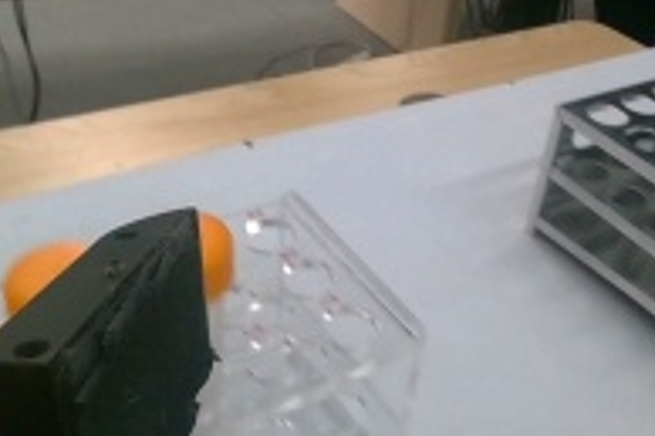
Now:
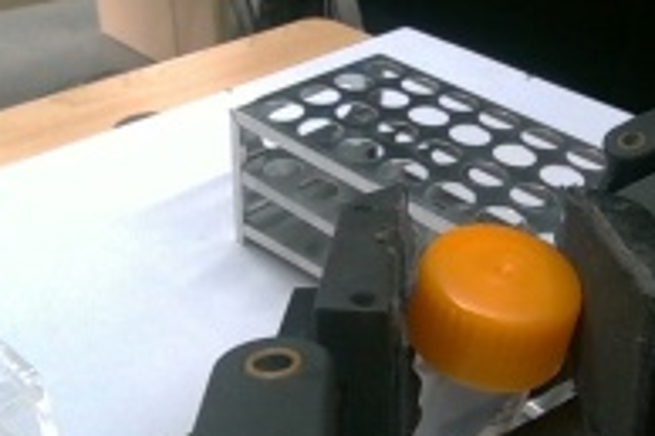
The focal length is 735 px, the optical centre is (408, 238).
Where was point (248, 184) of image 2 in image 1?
[556, 180]
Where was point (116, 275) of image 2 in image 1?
[416, 244]
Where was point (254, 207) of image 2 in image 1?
[552, 202]
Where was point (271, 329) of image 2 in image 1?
[568, 324]
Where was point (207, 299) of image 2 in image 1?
[499, 282]
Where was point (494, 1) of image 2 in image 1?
out of view
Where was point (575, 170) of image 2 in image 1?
out of view
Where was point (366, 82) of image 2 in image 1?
out of view
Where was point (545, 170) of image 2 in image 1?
out of view
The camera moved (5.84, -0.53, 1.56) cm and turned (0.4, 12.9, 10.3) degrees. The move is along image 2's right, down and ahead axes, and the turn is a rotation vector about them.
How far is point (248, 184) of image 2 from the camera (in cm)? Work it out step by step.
Same point in image 1: (556, 180)
Lens distortion: small
Without the rotation = (556, 180) rotated by (-0.4, -12.9, -10.3) degrees = (377, 176)
Parallax in x = 377 - 248 = 129 px
Pixels from centre = 377 - 408 = -31 px
Depth = (focal length * move right - pixels from centre * move ahead) / parallax = (735 * 5.84 - (-31) * 1.56) / 129 = (4292.4 - (-48.36)) / 129 = 4340.76 / 129 = 33.6 cm
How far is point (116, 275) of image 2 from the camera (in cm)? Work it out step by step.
Same point in image 1: (416, 244)
Lens distortion: small
Without the rotation = (416, 244) rotated by (-0.4, -12.9, -10.3) degrees = (250, 263)
Parallax in x = 250 - 116 = 134 px
Pixels from centre = 250 - 408 = -158 px
Depth = (focal length * move right - pixels from centre * move ahead) / parallax = (735 * 5.84 - (-158) * 1.56) / 134 = (4292.4 - (-246.48)) / 134 = 4538.88 / 134 = 33.9 cm
